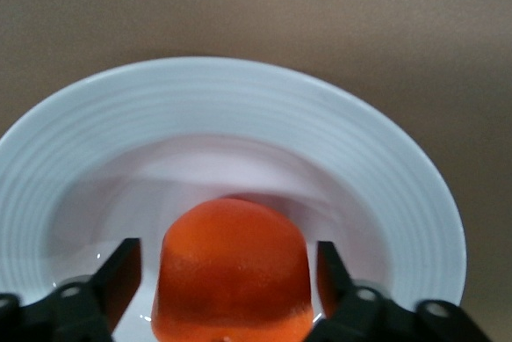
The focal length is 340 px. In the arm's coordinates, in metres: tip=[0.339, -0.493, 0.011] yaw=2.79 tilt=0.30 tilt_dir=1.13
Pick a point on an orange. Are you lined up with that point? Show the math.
Orange: pixel (230, 266)
Going straight down, the gripper lands at: (231, 242)
Offset right in the picture ≈ 0.005 m
Offset up in the picture ≈ 0.028 m, after correcting for the viewing angle (in raw pixels, the point is below the landing spot)
Picture right, in the arm's axes = (cos(yaw), sin(yaw)) = (cos(2.79), sin(2.79)) = (-0.939, 0.344)
Picture up, in the arm's axes = (-sin(yaw), cos(yaw)) = (-0.344, -0.939)
Move = offset right * picture right + offset up * picture up = 0.005 * (-0.939, 0.344) + 0.028 * (-0.344, -0.939) = (-0.014, -0.025) m
Target = tip + move = (0.339, -0.493) + (-0.014, -0.025) = (0.325, -0.518) m
Length of the move = sqrt((-0.014)^2 + (-0.025)^2) = 0.029 m
Lined up (within 0.02 m)? 0.029 >= 0.02, so no
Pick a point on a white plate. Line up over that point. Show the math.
White plate: pixel (45, 149)
Going straight down, the gripper lands at: (231, 242)
Offset right in the picture ≈ -0.068 m
Offset up in the picture ≈ 0.066 m
Picture right, in the arm's axes = (cos(yaw), sin(yaw)) = (cos(2.79), sin(2.79)) = (-0.939, 0.344)
Picture up, in the arm's axes = (-sin(yaw), cos(yaw)) = (-0.344, -0.939)
Move = offset right * picture right + offset up * picture up = -0.068 * (-0.939, 0.344) + 0.066 * (-0.344, -0.939) = (0.041, -0.085) m
Target = tip + move = (0.339, -0.493) + (0.041, -0.085) = (0.380, -0.578) m
Length of the move = sqrt(0.041^2 + (-0.085)^2) = 0.094 m
Lined up already (within 0.02 m)? 0.094 >= 0.02, so no
